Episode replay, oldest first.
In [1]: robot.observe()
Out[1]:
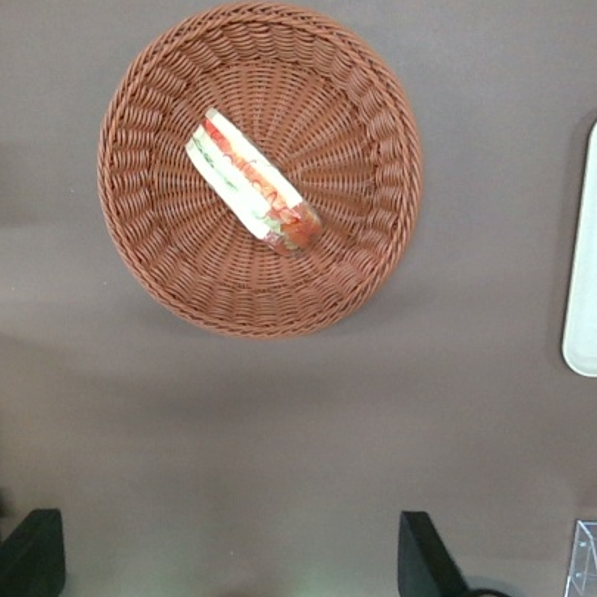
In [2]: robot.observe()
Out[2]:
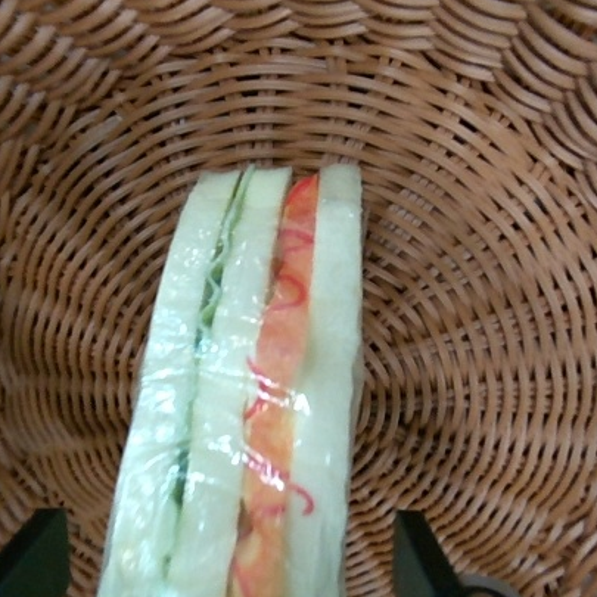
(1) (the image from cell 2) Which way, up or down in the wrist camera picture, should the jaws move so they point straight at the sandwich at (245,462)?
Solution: up
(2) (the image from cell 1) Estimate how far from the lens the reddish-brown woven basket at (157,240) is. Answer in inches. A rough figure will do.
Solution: 22
